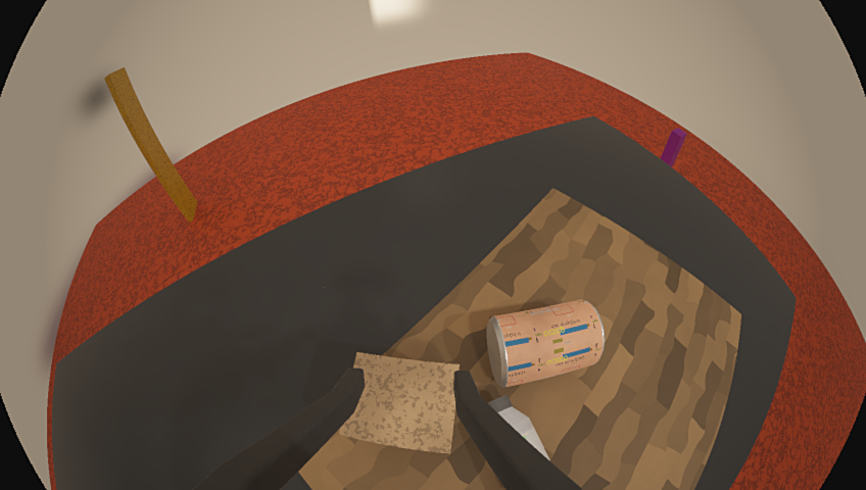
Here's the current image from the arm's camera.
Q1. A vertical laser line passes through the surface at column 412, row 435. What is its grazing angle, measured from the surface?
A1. 90°.

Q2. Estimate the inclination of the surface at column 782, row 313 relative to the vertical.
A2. 90°.

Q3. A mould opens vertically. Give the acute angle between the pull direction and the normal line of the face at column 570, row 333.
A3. 11°.

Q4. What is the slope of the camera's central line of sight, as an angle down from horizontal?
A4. 50°.

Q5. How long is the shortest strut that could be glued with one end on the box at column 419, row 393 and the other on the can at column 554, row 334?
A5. 3.8 centimetres.

